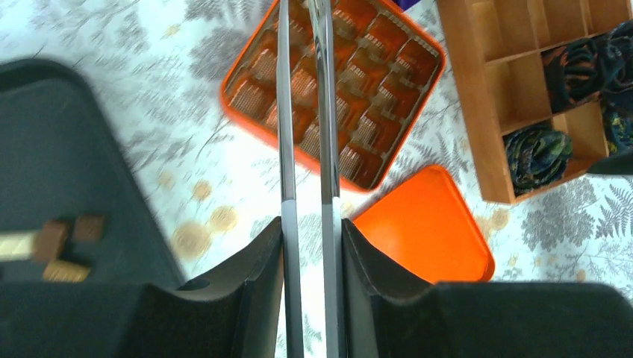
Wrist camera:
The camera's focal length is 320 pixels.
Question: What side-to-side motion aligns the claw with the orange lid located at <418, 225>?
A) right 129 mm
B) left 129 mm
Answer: A

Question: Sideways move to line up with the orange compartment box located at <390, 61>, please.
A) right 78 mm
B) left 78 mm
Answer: A

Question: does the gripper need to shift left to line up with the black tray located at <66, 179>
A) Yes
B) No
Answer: A

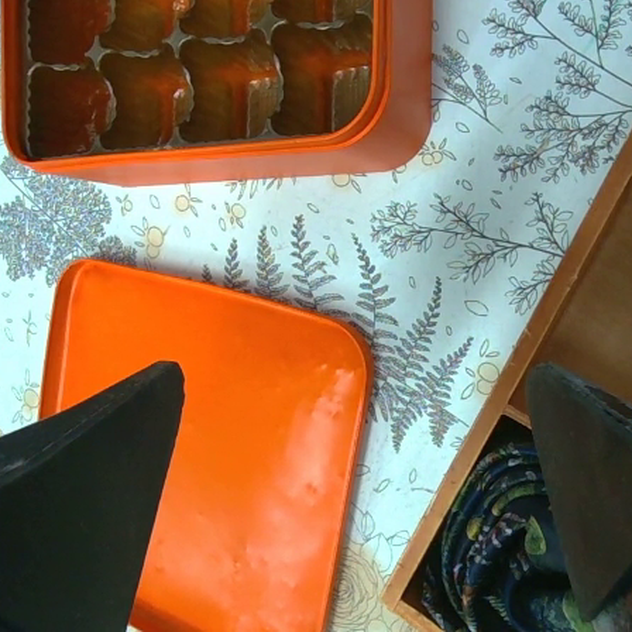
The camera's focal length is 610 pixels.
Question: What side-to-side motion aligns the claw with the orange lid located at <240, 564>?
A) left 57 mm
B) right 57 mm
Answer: A

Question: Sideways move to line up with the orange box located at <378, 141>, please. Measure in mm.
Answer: right 9 mm

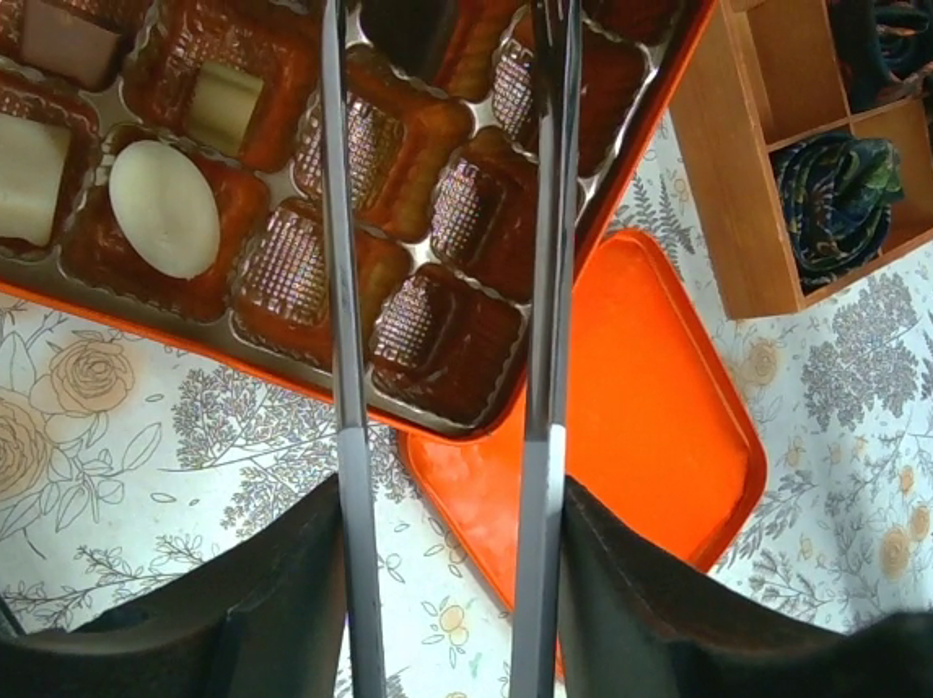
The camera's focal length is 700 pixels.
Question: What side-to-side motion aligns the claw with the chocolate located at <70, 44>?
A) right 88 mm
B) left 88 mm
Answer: B

